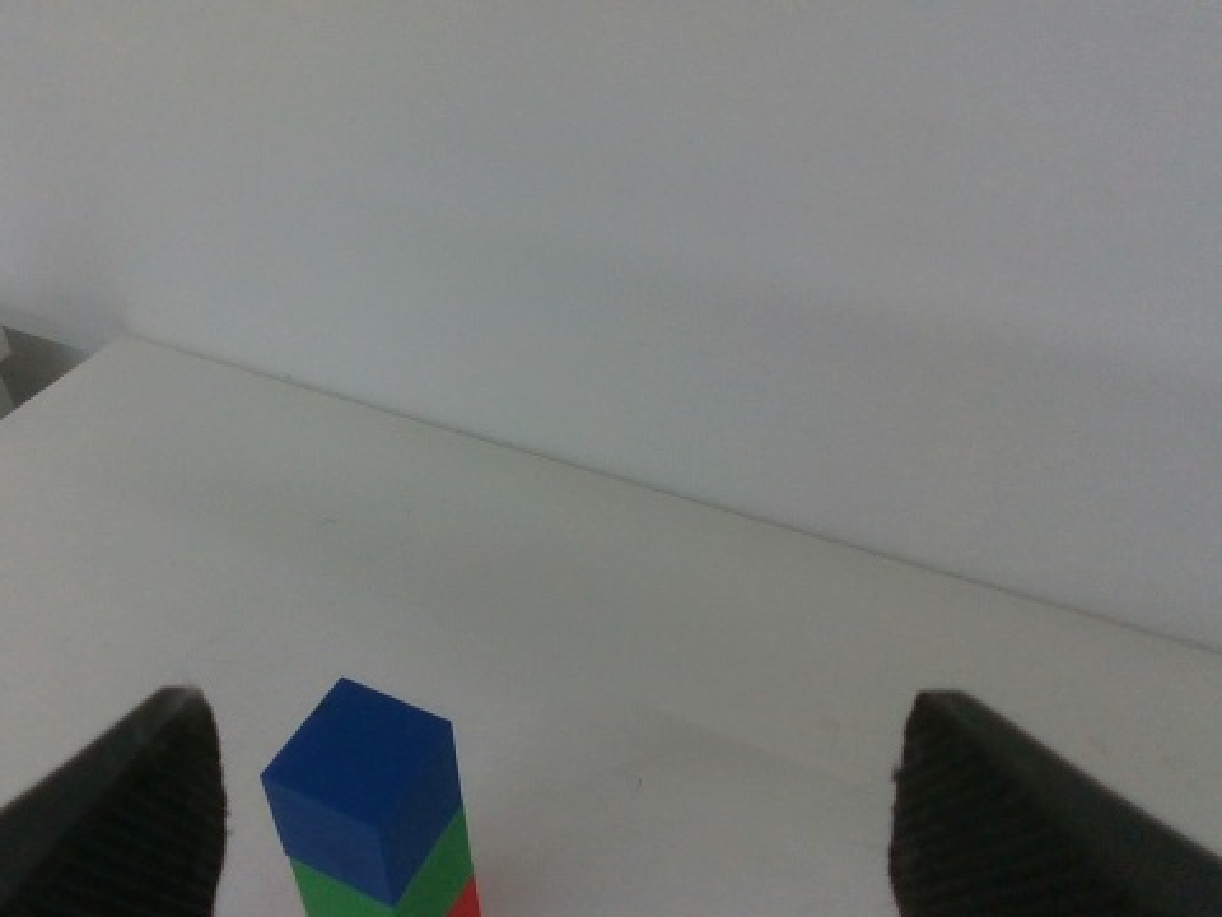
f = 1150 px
How wide does the hand have to open to take the blue cube located at (355, 770)?
[1] 6.3cm
[2] 2.9cm
1
depth of the green cube located at (428, 877)
[1] 63.5cm
[2] 41.6cm
2
